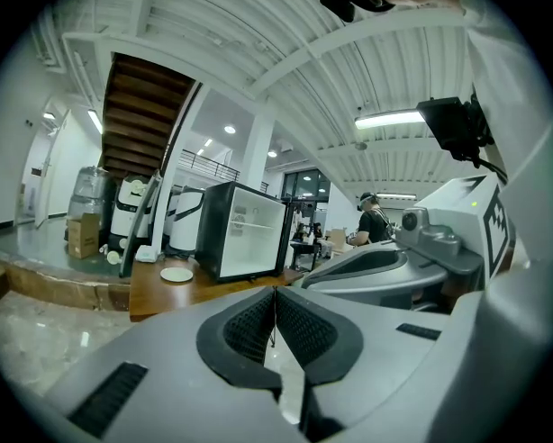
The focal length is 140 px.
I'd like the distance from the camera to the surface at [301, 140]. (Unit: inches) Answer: 131.4
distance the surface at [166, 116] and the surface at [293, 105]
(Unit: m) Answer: 2.760
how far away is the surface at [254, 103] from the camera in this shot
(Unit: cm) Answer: 215.0
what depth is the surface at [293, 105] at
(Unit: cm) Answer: 252.5
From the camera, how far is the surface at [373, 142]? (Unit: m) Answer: 3.041
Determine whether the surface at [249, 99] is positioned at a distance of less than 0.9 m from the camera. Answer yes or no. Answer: No.
